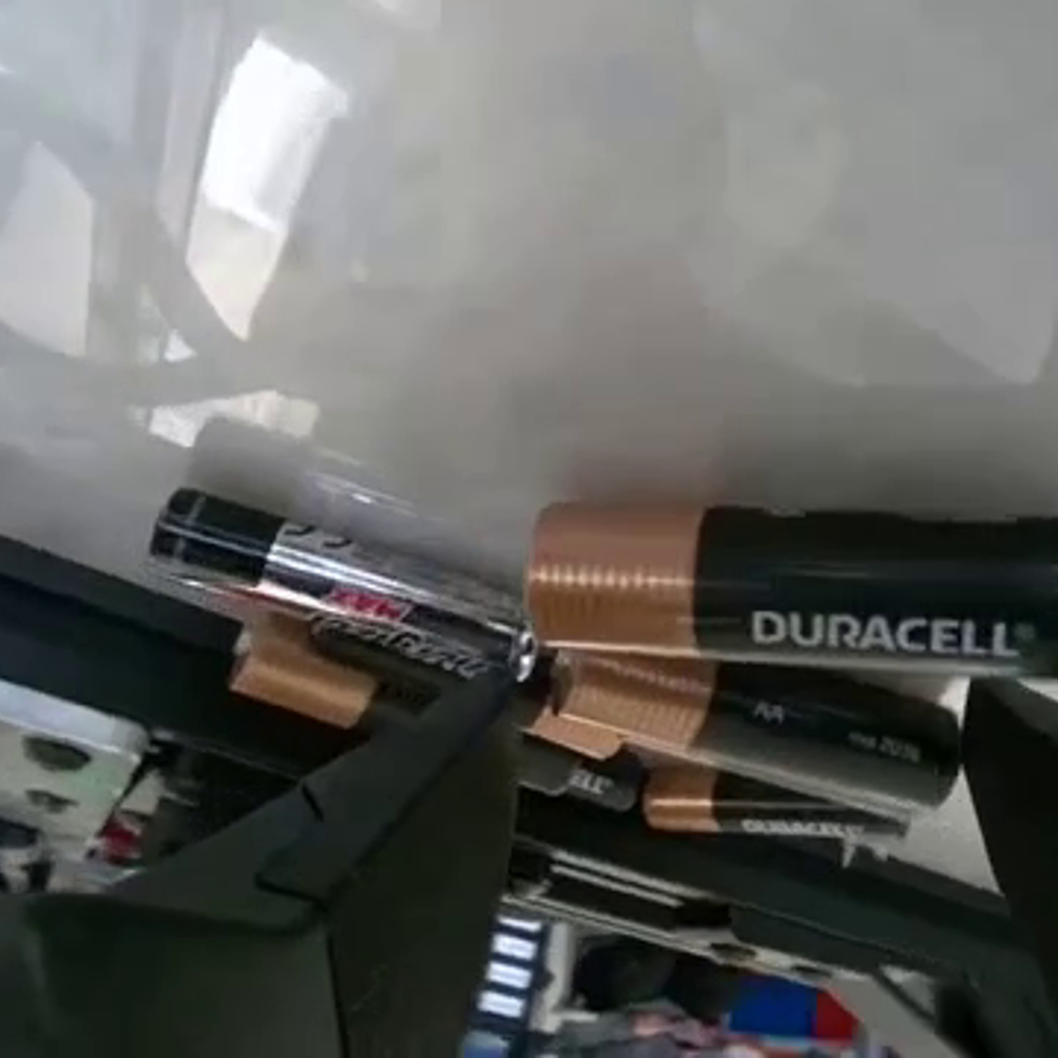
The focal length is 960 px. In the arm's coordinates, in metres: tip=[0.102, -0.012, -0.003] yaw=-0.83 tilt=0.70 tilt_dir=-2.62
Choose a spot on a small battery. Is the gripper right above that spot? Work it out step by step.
Small battery: at (709, 583)
Spot straight below the gripper: (725, 705)
Error right in the picture ≈ -0.003 m
Error up in the picture ≈ 0.027 m
Picture right, in the arm's axes = (cos(yaw), sin(yaw)) = (cos(-0.83), sin(-0.83)) = (0.675, -0.738)
Picture up, in the arm's axes = (-sin(yaw), cos(yaw)) = (0.738, 0.675)
Move = error right × picture right + error up × picture up = -0.003 × (0.675, -0.738) + 0.027 × (0.738, 0.675) = (0.018, 0.020) m
Goal = tip + move = (0.102, -0.012) + (0.018, 0.020) = (0.120, 0.008) m
Distance to move = √(0.018² + 0.020²) = 0.027 m
Lined up (within 0.02 m)? 0.027 ≥ 0.02, so no
